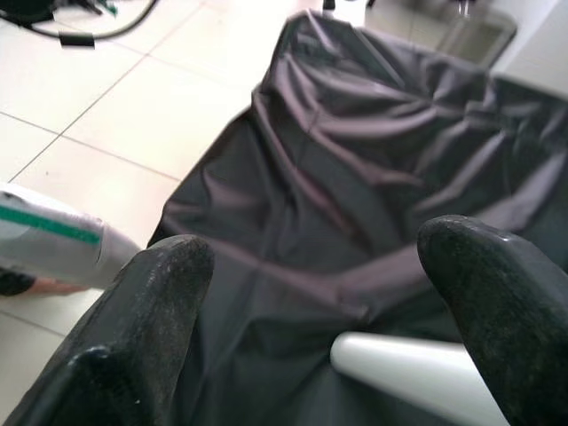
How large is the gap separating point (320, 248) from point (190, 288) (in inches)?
9.39

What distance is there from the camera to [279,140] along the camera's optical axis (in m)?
0.384

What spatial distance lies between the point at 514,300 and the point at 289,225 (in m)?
0.262

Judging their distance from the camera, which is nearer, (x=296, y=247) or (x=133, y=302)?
(x=133, y=302)

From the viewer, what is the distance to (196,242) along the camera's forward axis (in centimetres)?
9.5

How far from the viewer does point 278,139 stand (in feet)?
1.259

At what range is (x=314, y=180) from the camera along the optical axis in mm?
361

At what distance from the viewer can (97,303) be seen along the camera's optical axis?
0.220 feet

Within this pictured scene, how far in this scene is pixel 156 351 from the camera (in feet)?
0.215

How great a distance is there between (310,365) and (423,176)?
23.9 centimetres

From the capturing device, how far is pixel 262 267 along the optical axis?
29.6 centimetres

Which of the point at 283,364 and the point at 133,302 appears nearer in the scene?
the point at 133,302

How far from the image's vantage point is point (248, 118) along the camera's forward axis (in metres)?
0.402

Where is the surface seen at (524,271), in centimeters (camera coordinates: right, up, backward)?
(4.6, -1.2, -6.7)

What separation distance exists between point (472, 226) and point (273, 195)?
262 mm

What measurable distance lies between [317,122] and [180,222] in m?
0.192

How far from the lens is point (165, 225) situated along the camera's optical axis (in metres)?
0.320

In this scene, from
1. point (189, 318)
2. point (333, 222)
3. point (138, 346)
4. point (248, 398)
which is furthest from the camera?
point (333, 222)

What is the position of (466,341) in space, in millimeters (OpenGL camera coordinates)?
(42, -31, -82)

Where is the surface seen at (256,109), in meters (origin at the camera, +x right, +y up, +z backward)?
(-0.030, 0.110, -0.408)

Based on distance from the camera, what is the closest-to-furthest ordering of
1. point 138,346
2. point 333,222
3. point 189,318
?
point 138,346 → point 189,318 → point 333,222

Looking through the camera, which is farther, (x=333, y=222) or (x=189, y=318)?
(x=333, y=222)
